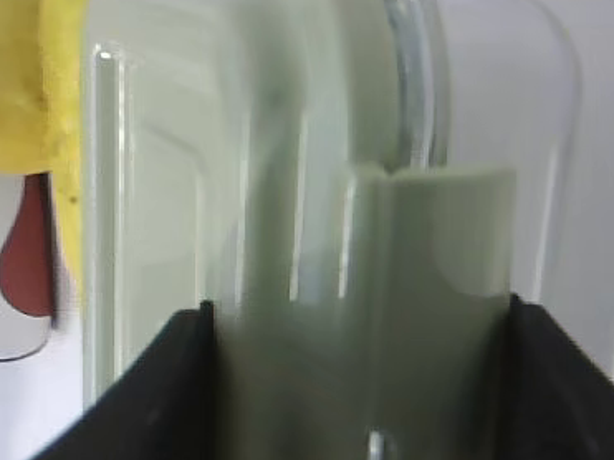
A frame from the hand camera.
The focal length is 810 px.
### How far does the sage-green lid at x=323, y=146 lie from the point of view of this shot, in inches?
about 3.7 in

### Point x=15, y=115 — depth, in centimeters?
about 26.8 cm

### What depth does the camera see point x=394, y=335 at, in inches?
about 3.7 in

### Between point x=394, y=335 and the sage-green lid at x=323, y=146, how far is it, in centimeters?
about 2.3 cm

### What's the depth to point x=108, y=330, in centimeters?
about 16.0 cm

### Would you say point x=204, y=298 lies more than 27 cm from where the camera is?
no

